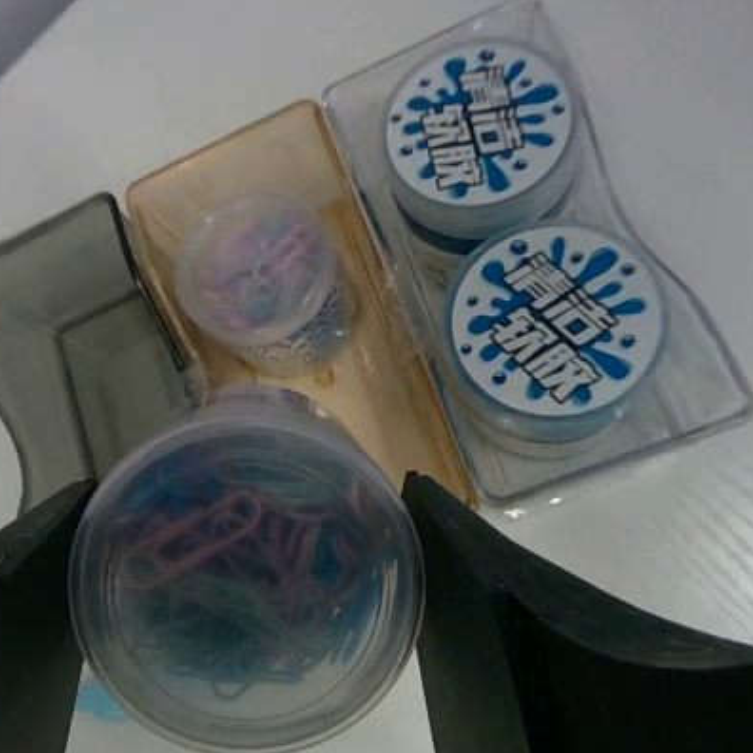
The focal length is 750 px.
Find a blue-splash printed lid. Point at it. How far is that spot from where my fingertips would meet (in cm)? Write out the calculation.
Where the fingertips would meet: pixel (253, 495), depth ~ 14.9 cm
Blue-splash printed lid: pixel (556, 320), depth ~ 21.5 cm
Ahead = object depth - fingertip depth = 21.5 - 14.9 = 6.6 cm
Right of the fingertips ~ 8.5 cm
Down from the fingertips ~ -4.1 cm
Straight-line distance = sqrt(ahead**2 + right**2 + down**2) = sqrt(6.6**2 + 8.5**2 + (-4.1)**2) = 11.5 cm
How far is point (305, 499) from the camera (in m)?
0.140
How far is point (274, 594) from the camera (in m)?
0.135
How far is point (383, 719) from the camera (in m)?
0.274
